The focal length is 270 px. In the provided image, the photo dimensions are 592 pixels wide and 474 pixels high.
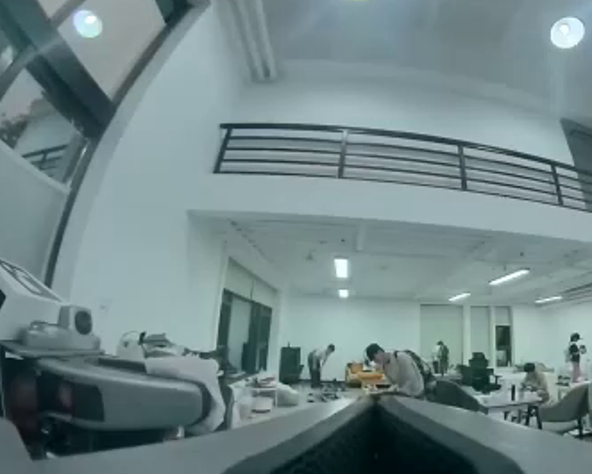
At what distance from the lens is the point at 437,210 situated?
312.8 centimetres

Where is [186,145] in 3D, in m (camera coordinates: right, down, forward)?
(-1.530, -1.242, 3.724)

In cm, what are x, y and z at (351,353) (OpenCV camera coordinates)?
(148.7, 336.9, 724.4)

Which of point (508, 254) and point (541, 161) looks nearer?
point (541, 161)

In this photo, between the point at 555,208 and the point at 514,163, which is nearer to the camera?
the point at 555,208

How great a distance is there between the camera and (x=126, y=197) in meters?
2.77

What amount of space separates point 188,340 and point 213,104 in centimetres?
358.5

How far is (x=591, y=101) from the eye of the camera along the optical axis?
11.087ft

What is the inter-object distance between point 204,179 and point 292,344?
18.050 ft

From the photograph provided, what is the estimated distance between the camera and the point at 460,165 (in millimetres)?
3471

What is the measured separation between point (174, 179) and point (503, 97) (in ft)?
19.48

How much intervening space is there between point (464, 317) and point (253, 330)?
6182 mm

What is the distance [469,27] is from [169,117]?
5.37 metres

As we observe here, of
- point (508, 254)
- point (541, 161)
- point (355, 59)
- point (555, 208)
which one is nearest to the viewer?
point (555, 208)

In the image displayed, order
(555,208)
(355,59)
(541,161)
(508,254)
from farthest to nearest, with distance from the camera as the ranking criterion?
(355,59)
(508,254)
(541,161)
(555,208)

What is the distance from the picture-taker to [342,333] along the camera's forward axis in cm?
749.3

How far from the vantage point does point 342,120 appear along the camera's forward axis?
14.351ft

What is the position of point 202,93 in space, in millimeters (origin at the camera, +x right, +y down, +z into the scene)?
(-1452, -2099, 3894)

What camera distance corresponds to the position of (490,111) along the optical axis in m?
4.03

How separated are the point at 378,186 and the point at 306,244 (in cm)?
201.6

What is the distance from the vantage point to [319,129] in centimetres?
414.9

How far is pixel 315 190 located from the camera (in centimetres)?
355.6
